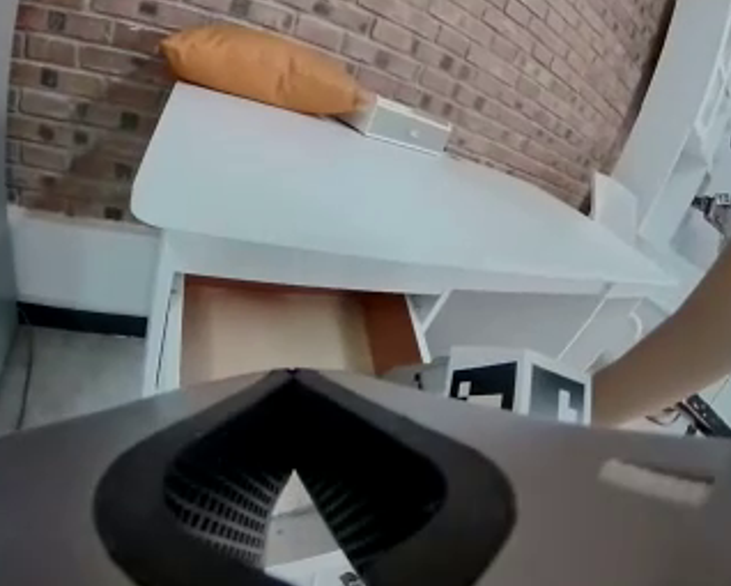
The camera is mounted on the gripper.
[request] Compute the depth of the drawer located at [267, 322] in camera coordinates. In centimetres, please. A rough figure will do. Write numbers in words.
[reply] forty-five centimetres
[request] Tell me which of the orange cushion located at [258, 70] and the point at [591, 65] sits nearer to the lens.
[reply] the orange cushion located at [258, 70]
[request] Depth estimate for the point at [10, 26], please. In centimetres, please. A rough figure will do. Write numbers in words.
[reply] twenty-eight centimetres
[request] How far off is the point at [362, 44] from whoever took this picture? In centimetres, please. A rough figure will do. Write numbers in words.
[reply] sixty-eight centimetres
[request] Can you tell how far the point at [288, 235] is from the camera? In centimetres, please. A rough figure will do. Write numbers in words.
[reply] twenty-two centimetres
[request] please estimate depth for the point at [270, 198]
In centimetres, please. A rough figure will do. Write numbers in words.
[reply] twenty-five centimetres
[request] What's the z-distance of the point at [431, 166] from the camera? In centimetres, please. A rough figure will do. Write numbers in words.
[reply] sixty-four centimetres
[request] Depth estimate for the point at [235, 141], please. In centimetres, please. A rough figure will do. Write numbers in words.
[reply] thirty-two centimetres
